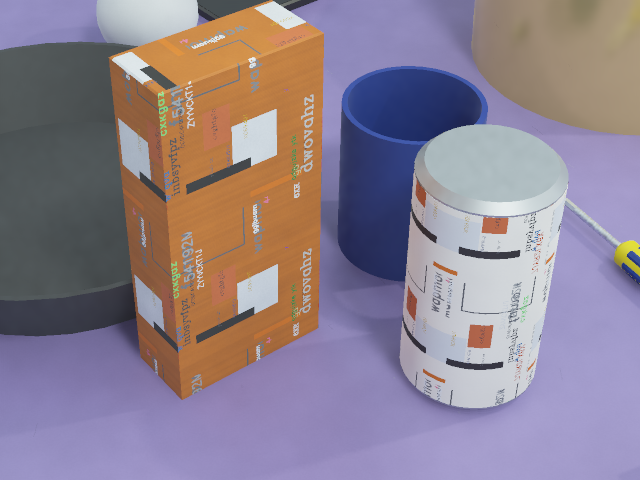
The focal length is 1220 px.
(1) Is the box at (222, 190) out past 95cm from the camera? True or false?
Solution: false
(2) Tell me the distance between the box at (222, 190) and the can at (480, 263). Reply in plain English.
Solution: I'd say 11.4cm.
(3) The point at (195, 97) — depth? Reply in plain English.
Solution: Roughly 48.3cm from the viewpoint.
(4) Which would the camera see as farther away: the can at (480, 263) or the point at (55, 271)? Reply in plain English.
Solution: That's the point at (55, 271).
(5) Say which is more distant from the camera: the point at (464, 0) or the point at (52, 303). Reply in plain English.
Solution: The point at (464, 0) is the farther one.
(6) What is the distance between the camera and the point at (574, 139)? Reply in plain English.
Solution: The camera is 75.4cm from the point at (574, 139).
